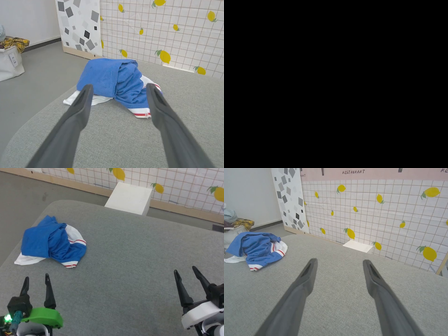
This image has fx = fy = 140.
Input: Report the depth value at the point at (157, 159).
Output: Approximately 8.9 in
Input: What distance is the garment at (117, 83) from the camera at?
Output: Approximately 12.3 in
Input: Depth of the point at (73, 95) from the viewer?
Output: Approximately 14.6 in
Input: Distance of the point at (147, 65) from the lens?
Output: Approximately 20.8 in
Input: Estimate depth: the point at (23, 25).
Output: Approximately 57.4 in
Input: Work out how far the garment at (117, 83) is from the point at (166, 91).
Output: Approximately 5.9 in
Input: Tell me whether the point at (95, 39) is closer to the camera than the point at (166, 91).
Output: No
